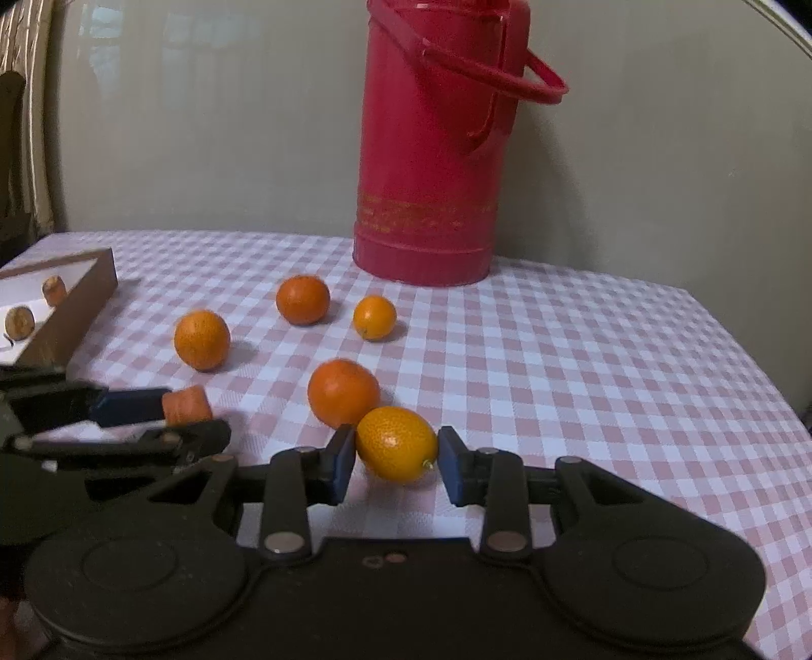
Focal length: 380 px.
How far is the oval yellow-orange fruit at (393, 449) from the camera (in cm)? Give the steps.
Actual size ≈ 2.9 cm
Edge pixels: (385, 480), (405, 409)
Size in the image = √((405 − 385)² + (480 − 409)²) = 74 px
Distance from the camera = focal length × actual size / size in the image = 380 × 2.9 / 74 = 14.9 cm
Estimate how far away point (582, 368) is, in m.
0.27
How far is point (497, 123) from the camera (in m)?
0.26
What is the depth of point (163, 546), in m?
0.05
